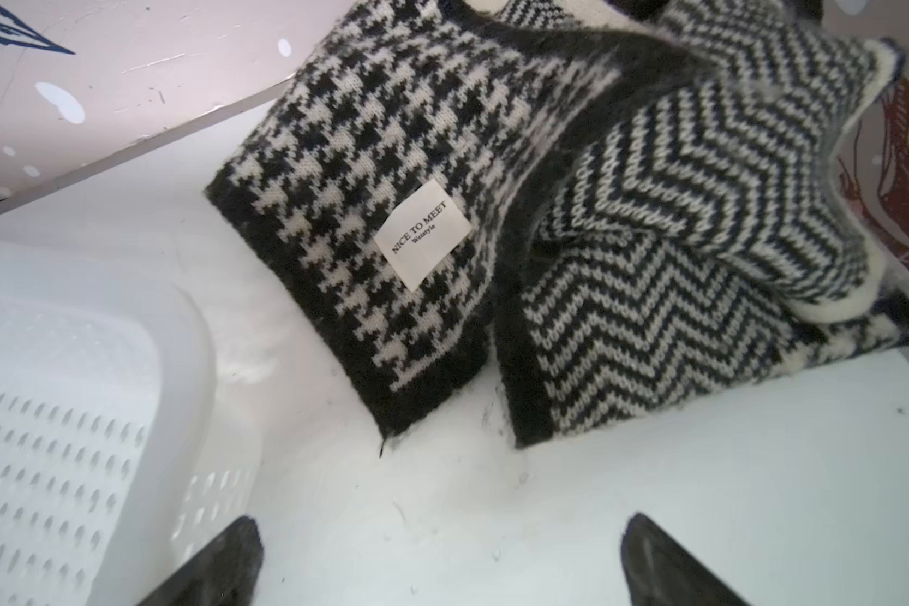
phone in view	N
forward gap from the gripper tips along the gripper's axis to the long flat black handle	not in frame
basket position in the image	(25, 396)
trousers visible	N
